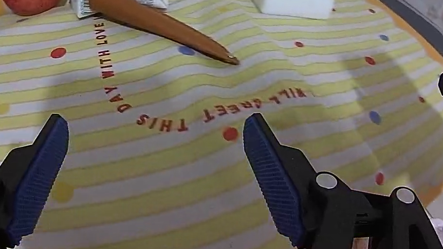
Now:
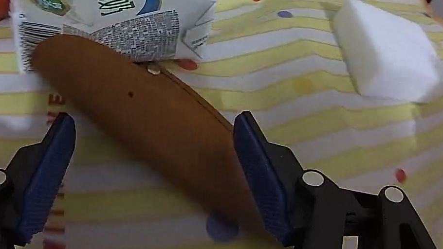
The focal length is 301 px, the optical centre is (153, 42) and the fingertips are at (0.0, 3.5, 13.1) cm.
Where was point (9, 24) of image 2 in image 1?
[66, 0]
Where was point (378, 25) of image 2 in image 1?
out of view
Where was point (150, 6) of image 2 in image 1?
out of view
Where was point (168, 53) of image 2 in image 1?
out of view
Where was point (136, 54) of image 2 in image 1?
out of view
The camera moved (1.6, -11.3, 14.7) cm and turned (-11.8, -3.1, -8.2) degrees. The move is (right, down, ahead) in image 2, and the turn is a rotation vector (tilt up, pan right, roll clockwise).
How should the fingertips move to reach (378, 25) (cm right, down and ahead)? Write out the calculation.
In image 1: out of view, so can't triangulate
Depth ≈ 16.8 cm
Right of the camera ≈ 15.8 cm
Down from the camera ≈ -1.2 cm
From the fingertips = (right, down, depth) − fingertips = (15.8, -1.2, 16.8) − (0.0, 3.5, 13.1) = (15.8, -4.7, 3.7) cm
Between the fingers? no
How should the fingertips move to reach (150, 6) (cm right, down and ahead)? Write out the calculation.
In image 1: out of view, so can't triangulate
Depth ≈ 15.4 cm
Right of the camera = (x − centre x) × depth / focal length = (150 − 153) × 15.4 / 301 = -0.2 cm
Down from the camera = (y − centre y) × depth / focal length = (6 − 42) × 15.4 / 301 = -1.8 cm
From the fingertips = (right, down, depth) − fingertips = (-0.2, -1.8, 15.4) − (0.0, 3.5, 13.1) = (-0.2, -5.3, 2.3) cm
Between the fingers? no
